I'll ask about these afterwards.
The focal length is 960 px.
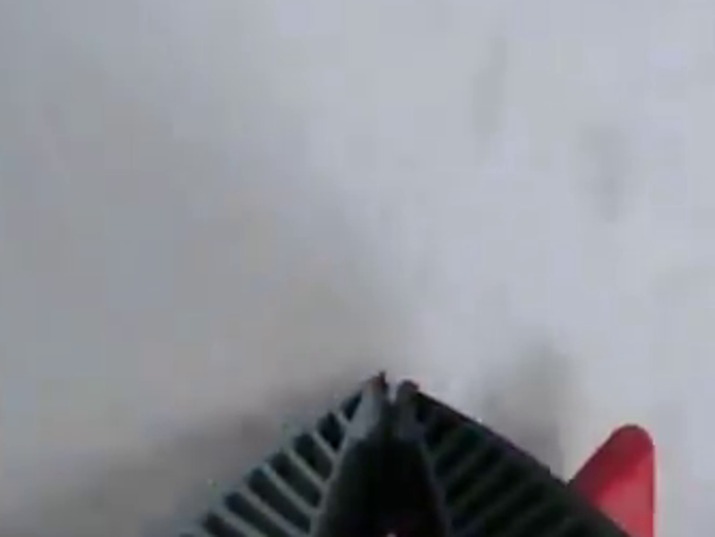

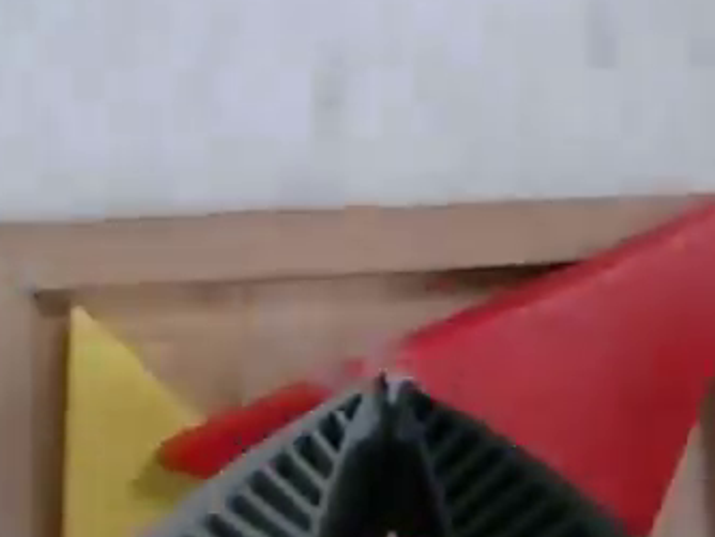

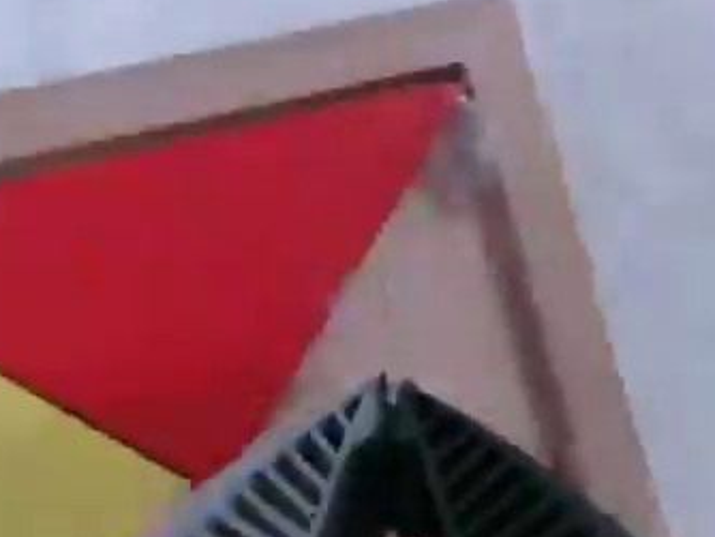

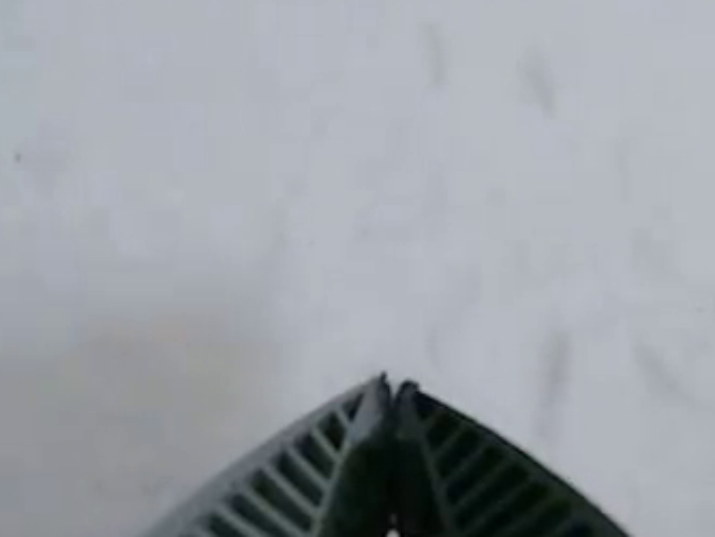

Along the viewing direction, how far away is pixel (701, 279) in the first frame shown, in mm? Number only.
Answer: 121
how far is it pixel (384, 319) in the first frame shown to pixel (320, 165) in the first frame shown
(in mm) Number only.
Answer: 20
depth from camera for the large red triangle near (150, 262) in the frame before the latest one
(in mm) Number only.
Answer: 142
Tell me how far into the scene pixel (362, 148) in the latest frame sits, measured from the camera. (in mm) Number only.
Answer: 160
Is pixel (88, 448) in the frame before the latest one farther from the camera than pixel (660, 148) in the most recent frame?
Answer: no
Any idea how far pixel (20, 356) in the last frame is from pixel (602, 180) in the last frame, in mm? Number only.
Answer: 97
